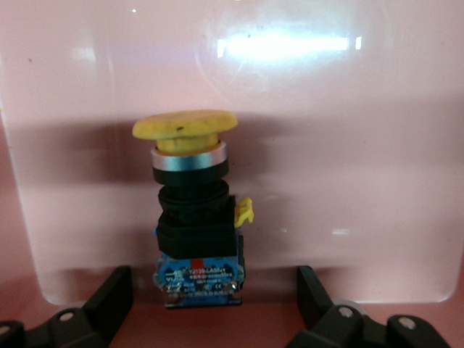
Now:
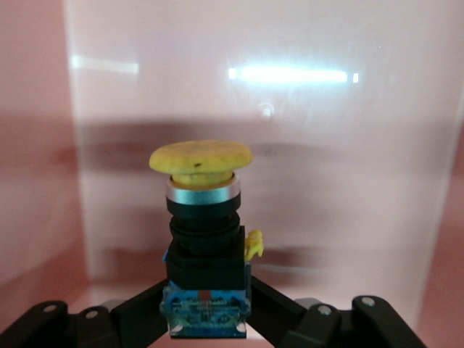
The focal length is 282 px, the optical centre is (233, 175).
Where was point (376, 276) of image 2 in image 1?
[399, 211]
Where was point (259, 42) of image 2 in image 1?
out of view
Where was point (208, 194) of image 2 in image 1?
moved
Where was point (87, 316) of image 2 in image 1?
on the gripper
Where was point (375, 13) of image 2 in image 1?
out of view
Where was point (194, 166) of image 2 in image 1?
moved
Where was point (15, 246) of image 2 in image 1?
out of view
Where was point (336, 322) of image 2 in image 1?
on the gripper
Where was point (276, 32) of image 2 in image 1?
out of view
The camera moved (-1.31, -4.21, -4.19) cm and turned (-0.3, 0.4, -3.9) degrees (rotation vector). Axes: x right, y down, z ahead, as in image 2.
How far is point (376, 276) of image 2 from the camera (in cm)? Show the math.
In image 1: (399, 211)
Lens distortion: small
Corrected for the turn = (399, 211) rotated by (0.3, -0.4, 3.9) degrees = (393, 220)
Disparity in y = 220 − 276 = -56 px
Pixels from centre = 220 − 175 = 45 px
Depth = (focal length × move down − pixels from centre × move ahead) / disparity = (282 × (-4.21) − 45 × (-4.19)) / (-56) = (-1187.22 − (-188.55)) / (-56) = -998.67 / (-56) = 17.8 cm
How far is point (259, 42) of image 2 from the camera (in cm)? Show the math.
In image 1: out of view, so can't triangulate
Estimated depth ≈ 14.5 cm
